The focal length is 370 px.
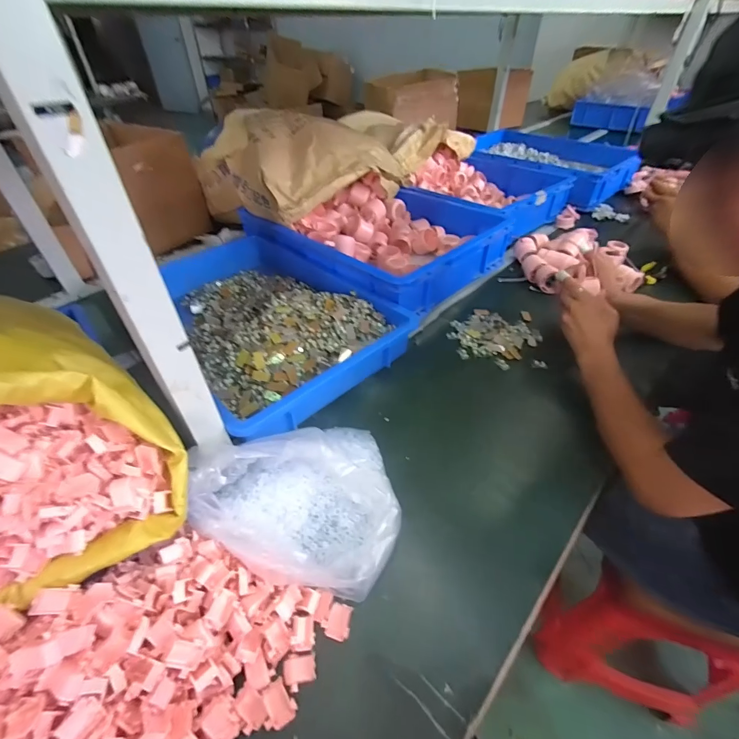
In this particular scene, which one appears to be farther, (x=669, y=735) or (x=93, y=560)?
(x=669, y=735)

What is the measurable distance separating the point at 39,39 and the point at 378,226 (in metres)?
0.84

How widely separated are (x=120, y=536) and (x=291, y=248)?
706 millimetres

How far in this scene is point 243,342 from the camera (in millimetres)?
658

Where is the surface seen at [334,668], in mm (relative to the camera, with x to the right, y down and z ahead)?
(-36, 306, 379)

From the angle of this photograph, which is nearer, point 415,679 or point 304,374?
point 415,679

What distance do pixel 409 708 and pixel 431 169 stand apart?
1249 millimetres

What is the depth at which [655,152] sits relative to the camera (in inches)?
13.57

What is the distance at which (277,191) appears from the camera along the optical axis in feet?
2.73

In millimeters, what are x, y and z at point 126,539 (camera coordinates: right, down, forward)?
(-246, 172, 376)

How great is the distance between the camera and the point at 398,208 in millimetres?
1030

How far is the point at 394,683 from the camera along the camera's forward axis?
373mm

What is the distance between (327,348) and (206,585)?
38.7 centimetres

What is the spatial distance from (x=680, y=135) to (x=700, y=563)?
640 mm

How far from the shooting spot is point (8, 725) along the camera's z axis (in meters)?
0.30

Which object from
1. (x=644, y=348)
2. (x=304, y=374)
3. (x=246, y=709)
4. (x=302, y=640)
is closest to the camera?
(x=246, y=709)

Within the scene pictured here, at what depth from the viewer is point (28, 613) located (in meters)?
0.34

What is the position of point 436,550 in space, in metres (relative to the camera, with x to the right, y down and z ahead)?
(0.135, 0.363, 0.743)

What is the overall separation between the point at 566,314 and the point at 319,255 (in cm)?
52.0

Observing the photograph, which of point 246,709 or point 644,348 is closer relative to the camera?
point 246,709

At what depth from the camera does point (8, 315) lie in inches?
22.24

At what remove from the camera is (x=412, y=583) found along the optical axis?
74.9 cm

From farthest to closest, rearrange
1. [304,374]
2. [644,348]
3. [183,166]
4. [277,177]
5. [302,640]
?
1. [183,166]
2. [277,177]
3. [644,348]
4. [304,374]
5. [302,640]
